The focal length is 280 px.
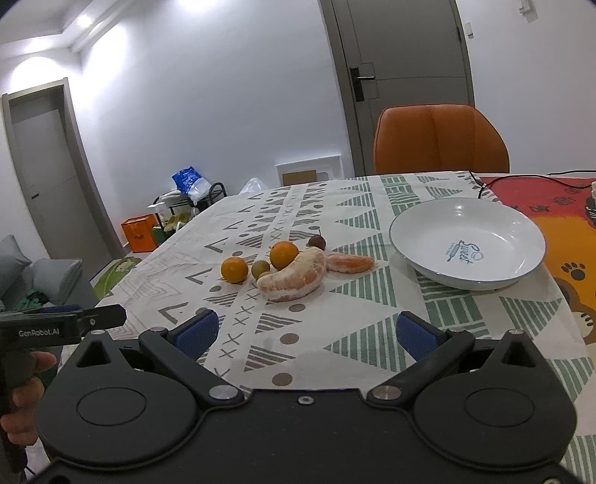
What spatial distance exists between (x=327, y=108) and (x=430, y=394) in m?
1.859

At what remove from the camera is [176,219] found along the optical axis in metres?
2.162

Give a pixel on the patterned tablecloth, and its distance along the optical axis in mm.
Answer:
(335, 328), 268 mm

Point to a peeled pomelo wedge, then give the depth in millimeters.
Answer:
[294,281], 318 millimeters

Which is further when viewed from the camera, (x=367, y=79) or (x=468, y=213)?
(x=367, y=79)

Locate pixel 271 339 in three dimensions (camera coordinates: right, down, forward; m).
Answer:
(-0.035, 0.095, 0.270)

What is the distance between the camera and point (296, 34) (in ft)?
4.671

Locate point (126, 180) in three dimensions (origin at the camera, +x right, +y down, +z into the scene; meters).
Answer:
(-1.745, -0.629, 2.242)

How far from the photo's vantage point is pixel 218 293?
36.3 cm

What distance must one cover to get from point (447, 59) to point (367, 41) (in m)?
0.532

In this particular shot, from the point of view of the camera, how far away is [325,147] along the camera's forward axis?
1.794 m

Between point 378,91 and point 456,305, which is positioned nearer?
point 456,305

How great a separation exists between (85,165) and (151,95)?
3.309ft

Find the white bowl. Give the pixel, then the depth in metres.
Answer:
[421,238], 0.356 metres

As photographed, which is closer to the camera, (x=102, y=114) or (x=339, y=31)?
(x=339, y=31)

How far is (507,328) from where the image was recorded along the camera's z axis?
0.676 ft

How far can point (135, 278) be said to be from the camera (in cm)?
44.5

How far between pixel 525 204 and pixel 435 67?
58.07 inches

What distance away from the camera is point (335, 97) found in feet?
5.289

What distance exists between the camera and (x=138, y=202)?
2.329 m
